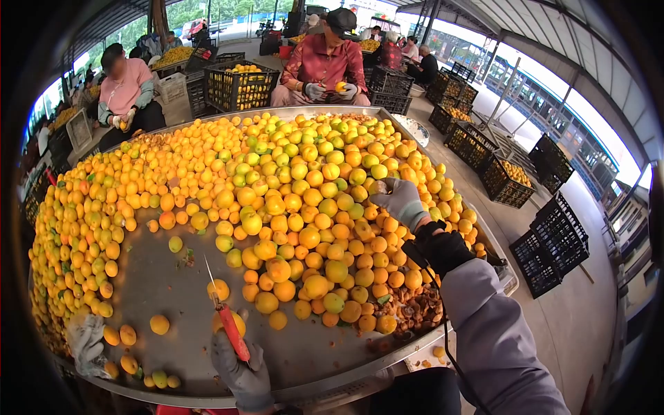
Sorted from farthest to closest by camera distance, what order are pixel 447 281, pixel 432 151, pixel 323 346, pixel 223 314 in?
pixel 432 151 > pixel 323 346 > pixel 447 281 > pixel 223 314

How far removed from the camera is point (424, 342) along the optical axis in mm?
377

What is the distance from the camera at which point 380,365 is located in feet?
1.15

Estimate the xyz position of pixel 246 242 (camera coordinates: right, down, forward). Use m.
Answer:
(-0.257, 0.075, 0.533)

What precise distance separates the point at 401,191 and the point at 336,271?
0.719 feet

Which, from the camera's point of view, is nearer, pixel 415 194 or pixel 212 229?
pixel 415 194

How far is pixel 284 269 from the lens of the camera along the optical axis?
412mm

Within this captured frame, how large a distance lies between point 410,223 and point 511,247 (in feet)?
4.52

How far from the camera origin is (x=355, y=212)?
0.57m

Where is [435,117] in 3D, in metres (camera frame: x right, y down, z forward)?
(1.128, -1.172, 2.190)

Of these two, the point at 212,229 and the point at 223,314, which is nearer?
the point at 223,314

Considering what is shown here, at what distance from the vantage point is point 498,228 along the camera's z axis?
1.30 metres

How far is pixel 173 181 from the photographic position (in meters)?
0.52

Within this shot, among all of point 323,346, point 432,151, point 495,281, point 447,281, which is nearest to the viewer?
point 495,281

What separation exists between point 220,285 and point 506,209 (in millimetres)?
2061

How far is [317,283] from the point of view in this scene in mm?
410

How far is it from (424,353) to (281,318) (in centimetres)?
70.9

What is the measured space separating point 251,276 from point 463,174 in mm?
1832

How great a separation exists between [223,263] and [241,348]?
0.29 metres

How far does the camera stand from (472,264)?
28.2 centimetres

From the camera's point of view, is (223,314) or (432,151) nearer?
(223,314)

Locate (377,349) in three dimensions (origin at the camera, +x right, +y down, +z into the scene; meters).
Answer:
(0.079, 0.299, 0.401)

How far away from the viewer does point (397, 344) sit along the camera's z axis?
0.41 metres
